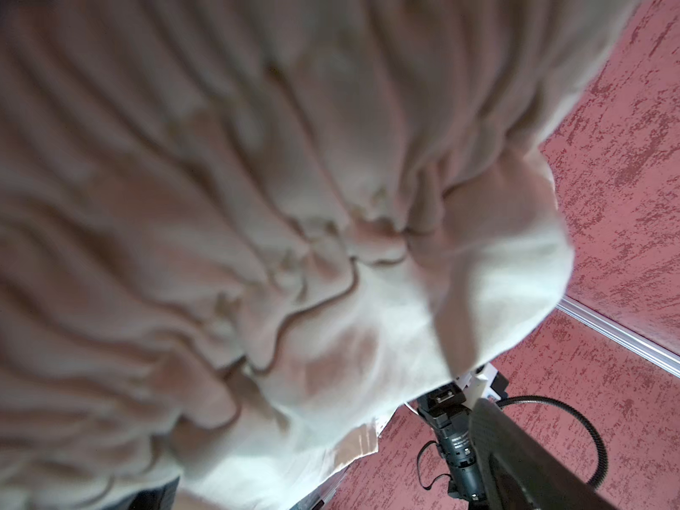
camera to pixel (624, 241) distance pls
Tell me briefly. Answer: Roughly 20.2 inches from the viewpoint.
Seen from the camera, which is farther off, pixel (609, 215) or pixel (128, 463)? Tell me briefly. Answer: Pixel (609, 215) lies farther out.
How far back from the lens is pixel (655, 412)? Tell me briefly. Answer: That's 28.2 inches.
Estimate the distance between the camera and pixel (650, 194). Tell me briefly. Answer: Roughly 16.2 inches.
Tell me the distance from the viewpoint to pixel (298, 488). Tell me briefly. Answer: 5.6 inches or so.
